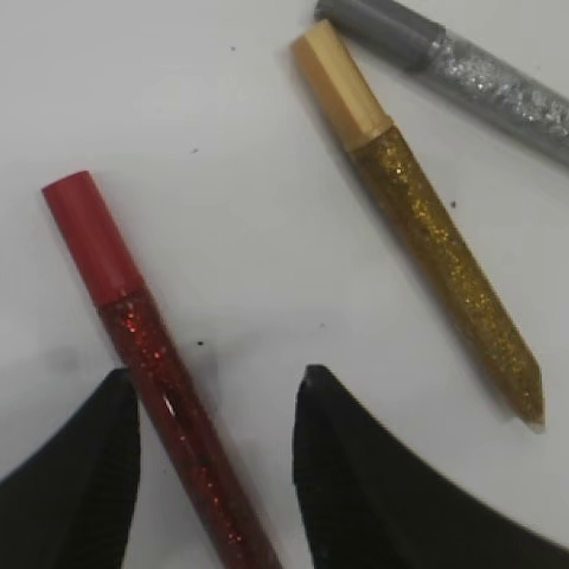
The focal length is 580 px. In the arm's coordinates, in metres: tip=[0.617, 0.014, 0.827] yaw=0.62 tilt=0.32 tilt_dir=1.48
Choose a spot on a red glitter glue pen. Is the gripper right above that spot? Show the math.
Red glitter glue pen: pixel (153, 369)
Going straight down, the gripper lands at: (183, 332)
Gap right in the picture ≈ -0.010 m
Gap up in the picture ≈ -0.005 m
Picture right, in the arm's axes = (cos(yaw), sin(yaw)) = (cos(0.62), sin(0.62)) = (0.814, 0.581)
Picture up, in the arm's axes = (-sin(yaw), cos(yaw)) = (-0.581, 0.814)
Move = gap right × picture right + gap up × picture up = -0.010 × (0.814, 0.581) + (-0.005) × (-0.581, 0.814) = (-0.005, -0.010) m
New position = tip + move = (0.617, 0.014) + (-0.005, -0.010) = (0.612, 0.004) m
Distance to move = √((-0.005)² + (-0.010)²) = 0.011 m
Lined up (within 0.02 m)? 0.011 < 0.02, so yes
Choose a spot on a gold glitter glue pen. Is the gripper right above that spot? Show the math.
Gold glitter glue pen: pixel (420, 218)
Going straight down, the gripper lands at: (183, 332)
Gap right in the picture ≈ 0.063 m
Gap up in the picture ≈ 0.030 m
Picture right, in the arm's axes = (cos(yaw), sin(yaw)) = (cos(0.62), sin(0.62)) = (0.814, 0.581)
Picture up, in the arm's axes = (-sin(yaw), cos(yaw)) = (-0.581, 0.814)
Move = gap right × picture right + gap up × picture up = 0.063 × (0.814, 0.581) + 0.030 × (-0.581, 0.814) = (0.034, 0.061) m
New position = tip + move = (0.617, 0.014) + (0.034, 0.061) = (0.651, 0.075) m
Distance to move = √(0.034² + 0.061²) = 0.070 m
Lined up (within 0.02 m)? 0.070 ≥ 0.02, so no
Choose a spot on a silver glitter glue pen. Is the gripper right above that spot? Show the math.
Silver glitter glue pen: pixel (461, 77)
Going straight down, the gripper lands at: (183, 332)
Gap right in the picture ≈ 0.075 m
Gap up in the picture ≈ 0.067 m
Picture right, in the arm's axes = (cos(yaw), sin(yaw)) = (cos(0.62), sin(0.62)) = (0.814, 0.581)
Picture up, in the arm's axes = (-sin(yaw), cos(yaw)) = (-0.581, 0.814)
Move = gap right × picture right + gap up × picture up = 0.075 × (0.814, 0.581) + 0.067 × (-0.581, 0.814) = (0.022, 0.098) m
New position = tip + move = (0.617, 0.014) + (0.022, 0.098) = (0.639, 0.112) m
Distance to move = √(0.022² + 0.098²) = 0.100 m
Lined up (within 0.02 m)? 0.100 ≥ 0.02, so no
